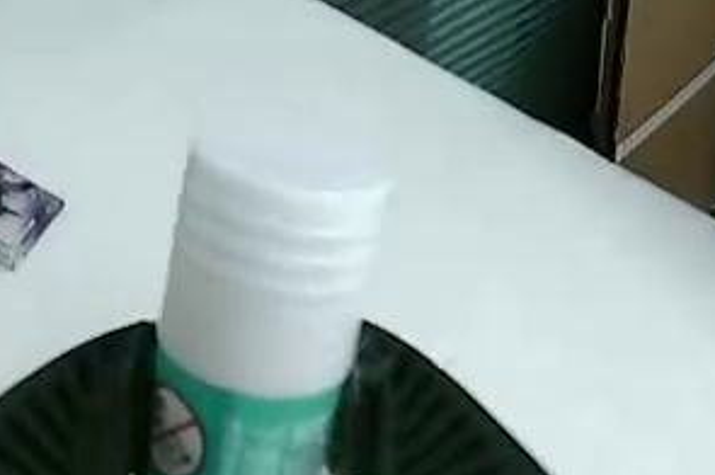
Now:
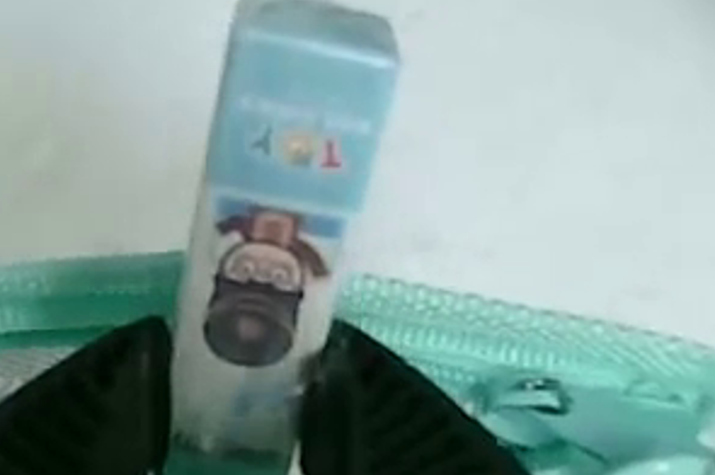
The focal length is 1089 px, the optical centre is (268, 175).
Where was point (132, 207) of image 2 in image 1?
out of view
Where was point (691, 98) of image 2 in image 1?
out of view
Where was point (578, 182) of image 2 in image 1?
out of view
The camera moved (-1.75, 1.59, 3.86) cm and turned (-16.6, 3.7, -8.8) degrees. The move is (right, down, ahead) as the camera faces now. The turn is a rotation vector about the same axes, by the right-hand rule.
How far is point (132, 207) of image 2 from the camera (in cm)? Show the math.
Match in image 1: out of view, so can't triangulate
Depth by eye ~ 37.8 cm
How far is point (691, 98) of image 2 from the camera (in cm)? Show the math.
Match in image 1: out of view, so can't triangulate
Depth by eye ~ 43.7 cm
